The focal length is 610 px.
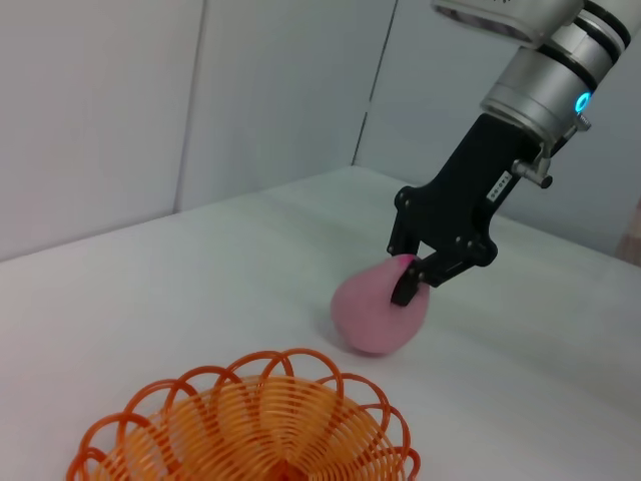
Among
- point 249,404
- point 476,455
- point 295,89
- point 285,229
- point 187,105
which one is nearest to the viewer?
point 249,404

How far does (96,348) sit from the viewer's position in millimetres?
378

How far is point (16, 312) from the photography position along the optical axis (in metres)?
0.396

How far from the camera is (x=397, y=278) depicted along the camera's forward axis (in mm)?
416

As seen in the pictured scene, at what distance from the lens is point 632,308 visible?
638 mm

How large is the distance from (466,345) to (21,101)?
0.369 metres

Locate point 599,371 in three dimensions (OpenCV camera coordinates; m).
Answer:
(0.230, 0.103, 0.496)

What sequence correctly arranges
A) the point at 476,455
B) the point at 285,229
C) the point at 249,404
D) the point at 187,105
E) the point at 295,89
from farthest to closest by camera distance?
the point at 295,89 → the point at 285,229 → the point at 187,105 → the point at 476,455 → the point at 249,404

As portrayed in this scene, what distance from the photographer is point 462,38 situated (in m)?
0.819

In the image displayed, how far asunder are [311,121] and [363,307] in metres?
0.394

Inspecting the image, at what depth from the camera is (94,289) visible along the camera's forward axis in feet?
1.444

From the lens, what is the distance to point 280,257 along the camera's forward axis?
1.841 ft

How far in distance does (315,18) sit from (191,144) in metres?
0.220

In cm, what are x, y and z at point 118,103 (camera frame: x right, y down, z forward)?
(-15.3, -11.0, 48.3)

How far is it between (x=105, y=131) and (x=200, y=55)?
0.381 feet

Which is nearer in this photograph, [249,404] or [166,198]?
[249,404]

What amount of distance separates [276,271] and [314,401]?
0.210 metres

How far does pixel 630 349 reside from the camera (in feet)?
1.796

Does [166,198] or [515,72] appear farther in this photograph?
[166,198]

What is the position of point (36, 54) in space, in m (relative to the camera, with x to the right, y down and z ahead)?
(-0.183, -0.125, 0.406)

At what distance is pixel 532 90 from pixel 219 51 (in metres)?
0.299

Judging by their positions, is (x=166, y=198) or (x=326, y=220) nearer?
(x=166, y=198)

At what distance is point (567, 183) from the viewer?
810mm
